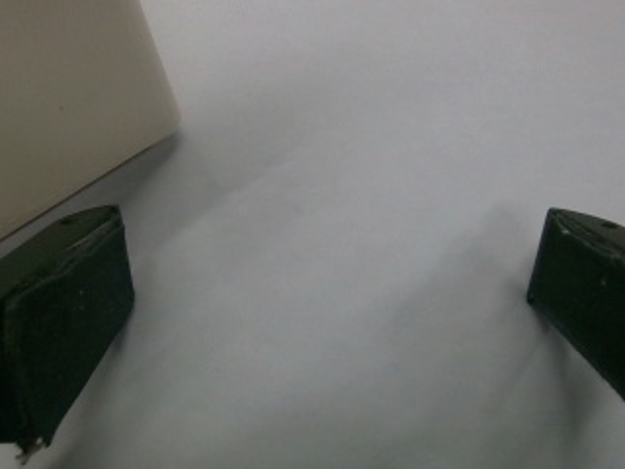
| point (489, 303) ↔ point (522, 206) distance (mm) | 29 |
| deeper object, point (290, 42) vs point (403, 284) | point (290, 42) |
| point (403, 284) / point (366, 301) distance (mm) | 10 |
| real distance point (290, 42) to point (100, 380) (mm) | 104 |
